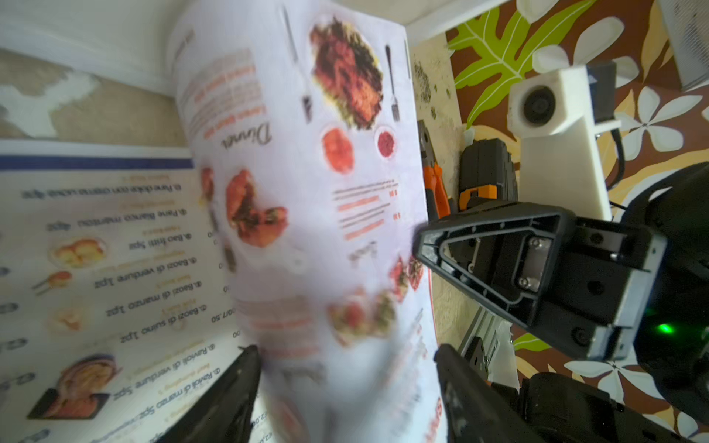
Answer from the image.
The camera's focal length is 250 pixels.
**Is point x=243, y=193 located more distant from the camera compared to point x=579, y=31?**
No.

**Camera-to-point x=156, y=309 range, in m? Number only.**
0.116

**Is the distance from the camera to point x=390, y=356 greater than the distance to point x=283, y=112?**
Yes.

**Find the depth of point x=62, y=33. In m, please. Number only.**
0.091

